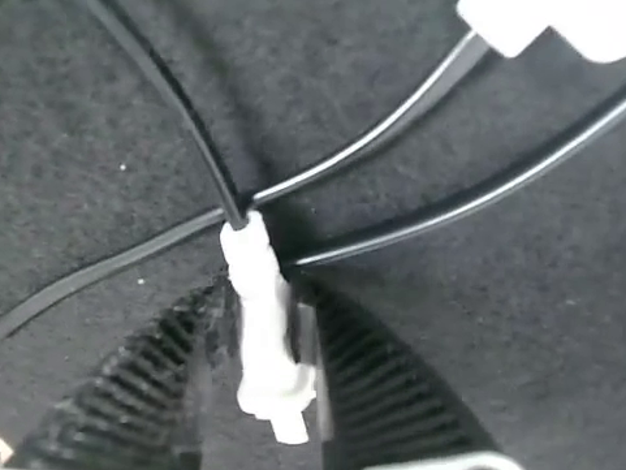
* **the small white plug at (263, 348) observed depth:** 12.2 cm.
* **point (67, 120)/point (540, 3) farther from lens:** Point (67, 120).
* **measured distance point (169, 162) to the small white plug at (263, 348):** 4.2 cm.
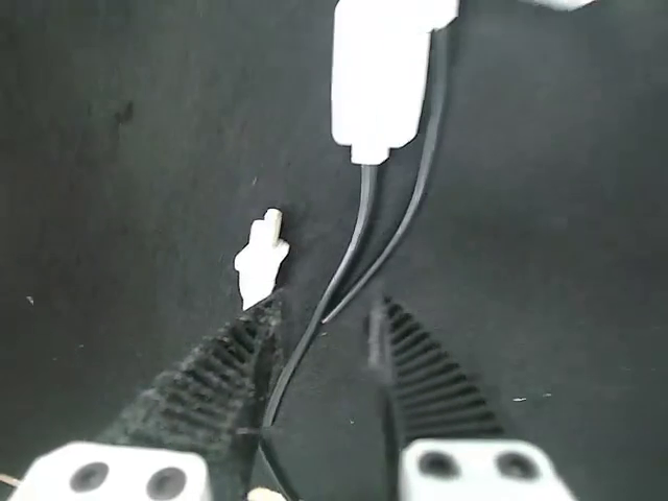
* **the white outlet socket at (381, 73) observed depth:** 16.0 cm.
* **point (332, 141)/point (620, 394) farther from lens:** Point (620, 394).
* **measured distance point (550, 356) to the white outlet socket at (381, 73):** 14.3 cm.
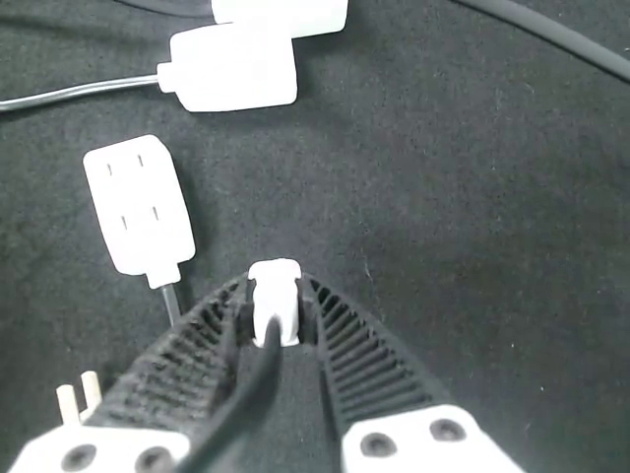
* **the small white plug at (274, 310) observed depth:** 12.2 cm.
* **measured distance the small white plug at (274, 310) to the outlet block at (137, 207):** 7.5 cm.
